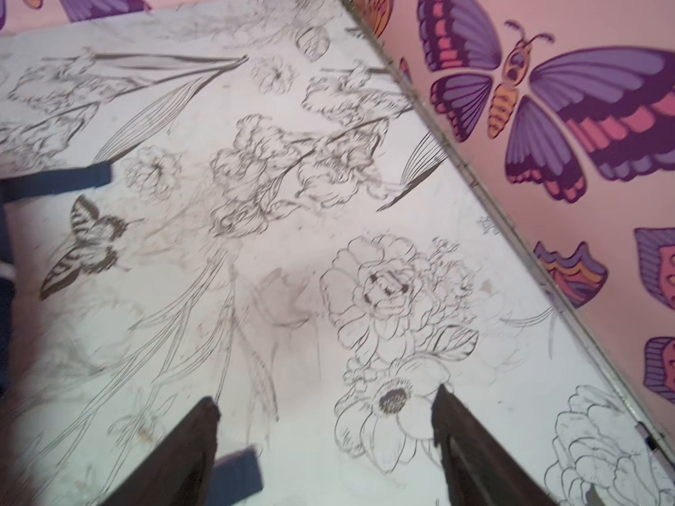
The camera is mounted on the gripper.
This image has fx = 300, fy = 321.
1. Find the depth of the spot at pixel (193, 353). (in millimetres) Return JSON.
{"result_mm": 229}
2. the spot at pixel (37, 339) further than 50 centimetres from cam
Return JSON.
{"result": false}
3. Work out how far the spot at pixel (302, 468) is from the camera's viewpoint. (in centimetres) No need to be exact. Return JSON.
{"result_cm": 21}
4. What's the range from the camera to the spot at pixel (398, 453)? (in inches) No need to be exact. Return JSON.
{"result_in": 9}
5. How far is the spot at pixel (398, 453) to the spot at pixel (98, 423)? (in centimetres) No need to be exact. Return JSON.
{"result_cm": 21}
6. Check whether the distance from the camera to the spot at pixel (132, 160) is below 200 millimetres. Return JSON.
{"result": false}
